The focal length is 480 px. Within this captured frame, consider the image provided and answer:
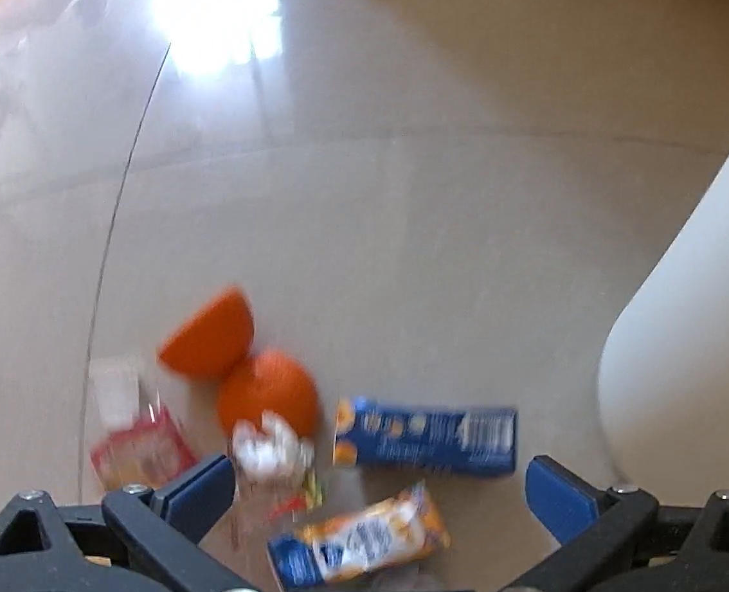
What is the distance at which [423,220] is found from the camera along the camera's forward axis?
43.8 centimetres

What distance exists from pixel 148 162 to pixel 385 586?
1.548 feet

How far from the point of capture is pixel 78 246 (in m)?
0.423

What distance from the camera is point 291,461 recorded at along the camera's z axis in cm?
28.6

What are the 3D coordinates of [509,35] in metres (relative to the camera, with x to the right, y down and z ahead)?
(0.216, -0.407, 0.635)

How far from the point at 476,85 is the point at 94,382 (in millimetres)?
532

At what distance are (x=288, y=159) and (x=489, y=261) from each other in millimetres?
226

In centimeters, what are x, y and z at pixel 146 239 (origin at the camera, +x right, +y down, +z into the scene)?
(-20.9, -5.8, 42.5)

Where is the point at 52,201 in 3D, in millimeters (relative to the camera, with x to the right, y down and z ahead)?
(-356, -117, 457)

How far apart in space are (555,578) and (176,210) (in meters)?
0.457

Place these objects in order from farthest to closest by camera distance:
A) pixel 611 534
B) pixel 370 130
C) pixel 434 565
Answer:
1. pixel 370 130
2. pixel 434 565
3. pixel 611 534

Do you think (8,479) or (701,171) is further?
(701,171)

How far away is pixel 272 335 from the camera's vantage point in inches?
14.84

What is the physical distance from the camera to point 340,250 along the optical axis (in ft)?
1.373

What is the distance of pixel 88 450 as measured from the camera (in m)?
0.324

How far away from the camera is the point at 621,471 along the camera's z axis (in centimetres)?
28.7

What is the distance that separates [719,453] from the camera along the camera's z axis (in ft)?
0.595

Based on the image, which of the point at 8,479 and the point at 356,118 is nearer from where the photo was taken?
the point at 8,479

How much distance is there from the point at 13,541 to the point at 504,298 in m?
0.386

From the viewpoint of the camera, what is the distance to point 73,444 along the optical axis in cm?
32.6

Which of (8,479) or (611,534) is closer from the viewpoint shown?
(611,534)

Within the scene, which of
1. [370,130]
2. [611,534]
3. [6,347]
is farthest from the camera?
[370,130]

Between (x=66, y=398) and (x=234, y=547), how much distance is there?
195mm
